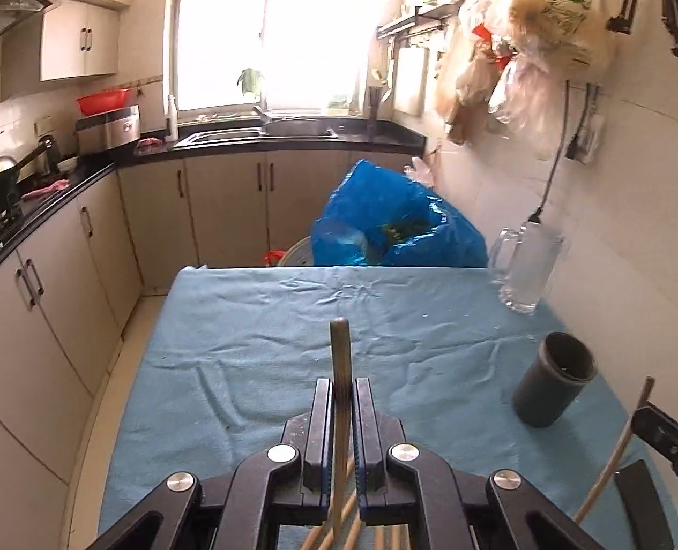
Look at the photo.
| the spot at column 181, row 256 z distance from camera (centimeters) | 153.8 |
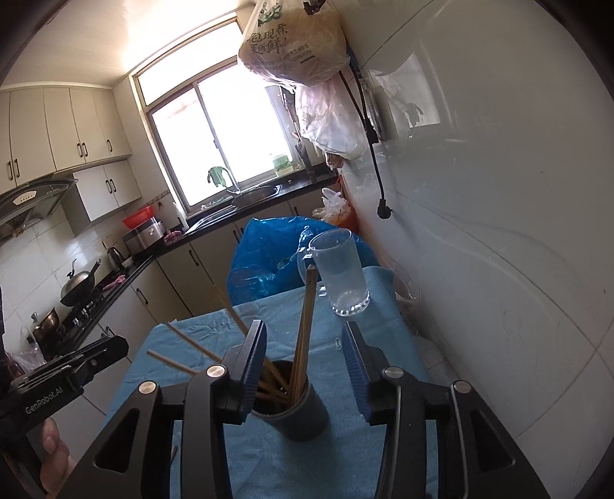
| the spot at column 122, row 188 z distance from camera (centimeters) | 154.5 |
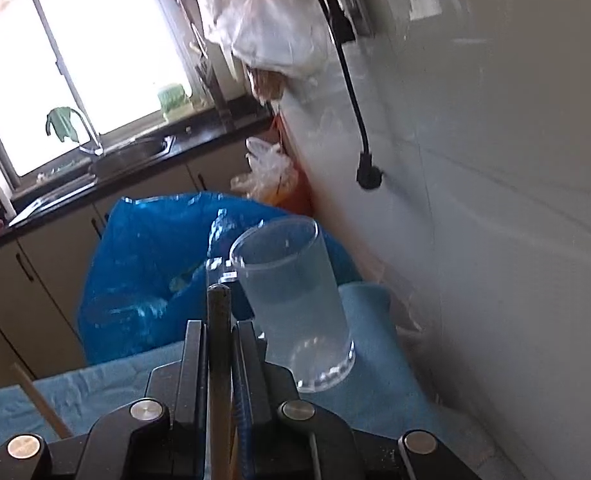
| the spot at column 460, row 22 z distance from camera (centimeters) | 24.4 |
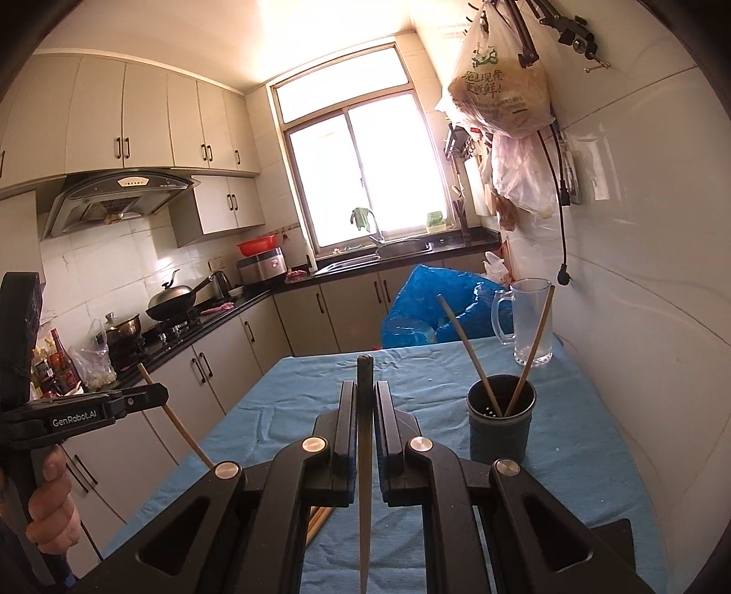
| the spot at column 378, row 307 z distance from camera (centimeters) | 163.8 |
